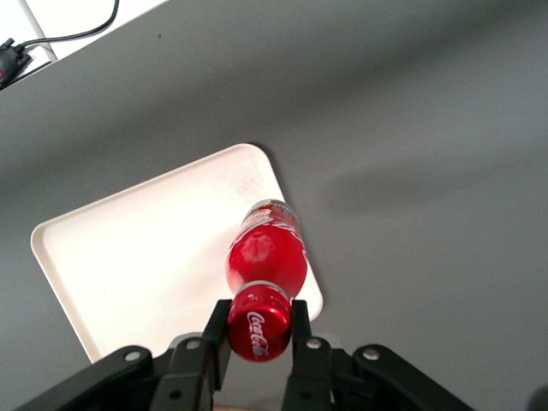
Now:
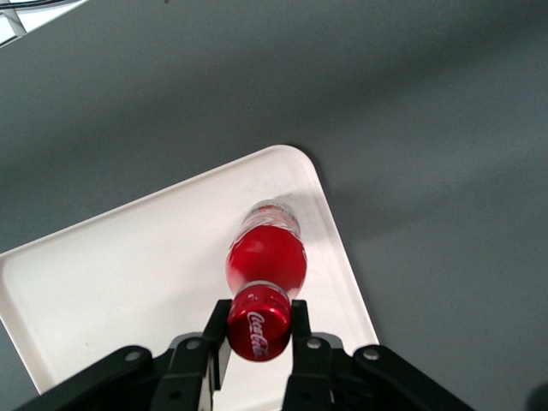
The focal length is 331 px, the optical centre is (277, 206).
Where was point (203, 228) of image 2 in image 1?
[189, 205]
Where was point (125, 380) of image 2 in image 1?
on the gripper
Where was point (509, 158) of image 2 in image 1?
[415, 155]
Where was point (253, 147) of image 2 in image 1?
[225, 145]
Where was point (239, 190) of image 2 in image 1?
[215, 177]
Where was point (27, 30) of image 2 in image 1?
[59, 56]
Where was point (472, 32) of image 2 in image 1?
[386, 60]
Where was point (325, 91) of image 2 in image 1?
[278, 103]
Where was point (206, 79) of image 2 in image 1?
[190, 94]
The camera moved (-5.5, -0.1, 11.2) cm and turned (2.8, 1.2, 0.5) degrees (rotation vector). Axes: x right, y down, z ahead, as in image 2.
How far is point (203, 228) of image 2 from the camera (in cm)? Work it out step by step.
Match in image 1: (189, 205)
Lens distortion: small
Corrected for the turn = (189, 205) rotated by (-2.8, -1.2, -0.5) degrees = (181, 222)
Shift in x = 181 - 203 = -22 px
Pixels from centre = 181 - 277 = -96 px
Depth = (focal length · move right - pixels from centre · move ahead) / shift = (331 · (-5.5) - (-96) · 11.2) / (-22) = (-1820.5 - (-1075.2)) / (-22) = -745.3 / (-22) = 33.9 cm
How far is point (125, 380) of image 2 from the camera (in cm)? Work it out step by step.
Match in image 1: it moves with the camera, so can't triangulate
Depth by eye ≈ 9.7 cm
